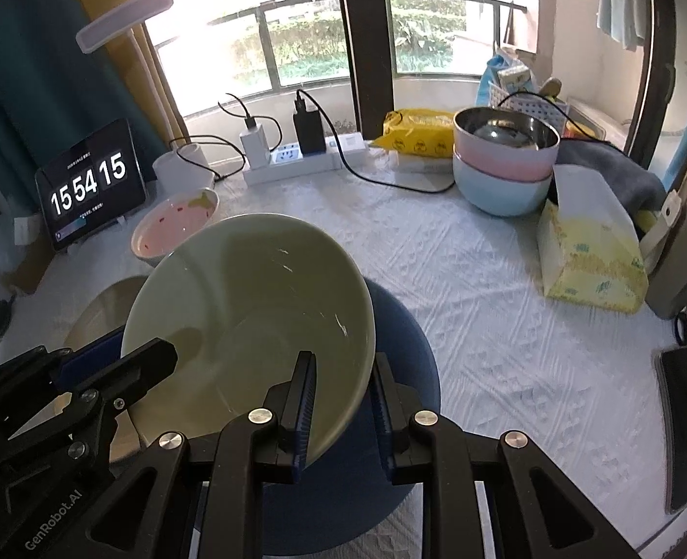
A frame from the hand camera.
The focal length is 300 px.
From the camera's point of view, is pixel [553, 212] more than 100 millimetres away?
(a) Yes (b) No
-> a
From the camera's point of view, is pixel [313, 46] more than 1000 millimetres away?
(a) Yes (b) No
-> a
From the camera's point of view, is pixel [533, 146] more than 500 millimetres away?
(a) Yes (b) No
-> b
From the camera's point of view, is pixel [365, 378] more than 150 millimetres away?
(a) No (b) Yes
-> a
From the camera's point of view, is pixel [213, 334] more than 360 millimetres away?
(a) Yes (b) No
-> b
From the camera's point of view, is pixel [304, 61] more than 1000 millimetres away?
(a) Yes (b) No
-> a
